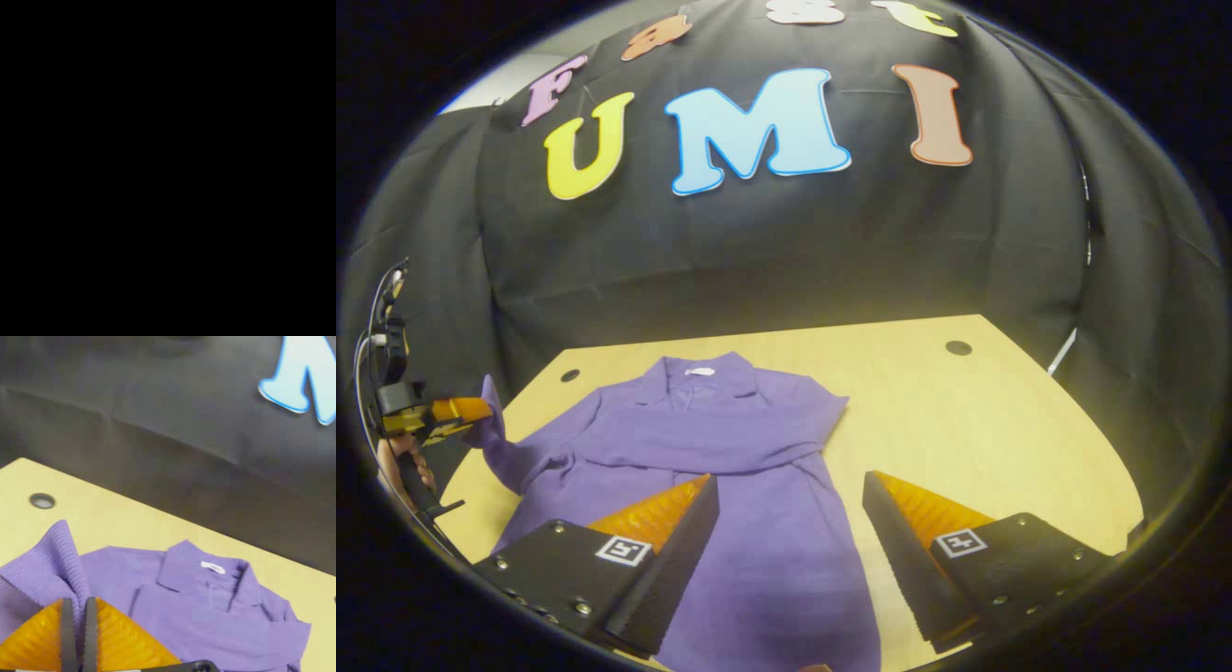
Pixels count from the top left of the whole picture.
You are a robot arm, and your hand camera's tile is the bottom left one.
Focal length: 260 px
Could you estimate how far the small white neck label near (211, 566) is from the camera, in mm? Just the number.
495
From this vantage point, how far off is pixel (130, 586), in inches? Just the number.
14.1
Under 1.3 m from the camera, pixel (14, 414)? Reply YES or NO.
YES
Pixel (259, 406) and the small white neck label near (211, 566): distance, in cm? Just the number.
41.4
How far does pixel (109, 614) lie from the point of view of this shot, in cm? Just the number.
12.4
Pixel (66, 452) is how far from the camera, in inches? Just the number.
25.0
